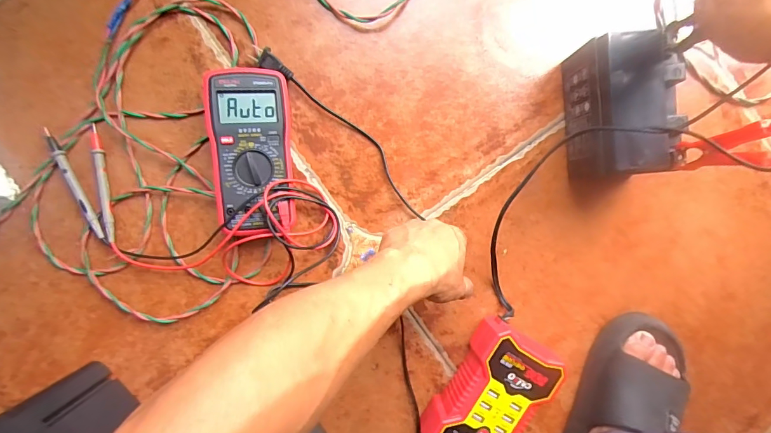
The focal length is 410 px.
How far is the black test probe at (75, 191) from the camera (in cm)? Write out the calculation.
Edges: (46, 128), (104, 243)
Actual size ≈ 15.1 cm
Size in pixels = sqrt((104 - 46)^2 + (243 - 128)^2) = 129 px
Distance = focal length * actual size / size in pixels = 410 * 15.1 / 129 = 48.0 cm
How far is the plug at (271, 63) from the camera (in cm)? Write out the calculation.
Edges: (255, 58), (293, 74)
Actual size ≈ 5.0 cm
Size in pixels = sqrt((293 - 255)^2 + (74 - 58)^2) = 41 px
Distance = focal length * actual size / size in pixels = 410 * 5.0 / 41 = 50.0 cm
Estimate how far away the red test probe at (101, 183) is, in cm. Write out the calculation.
Edges: (93, 124), (110, 242)
Actual size ≈ 14.0 cm
Size in pixels = sqrt((110 - 93)^2 + (242 - 124)^2) = 119 px
Distance = focal length * actual size / size in pixels = 410 * 14.0 / 119 = 48.2 cm
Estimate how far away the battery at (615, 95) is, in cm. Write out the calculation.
Edges: (623, 31), (623, 175)
Actual size ≈ 16.4 cm
Size in pixels = 175 - 31 = 144 px
Distance = focal length * actual size / size in pixels = 410 * 16.4 / 144 = 46.7 cm
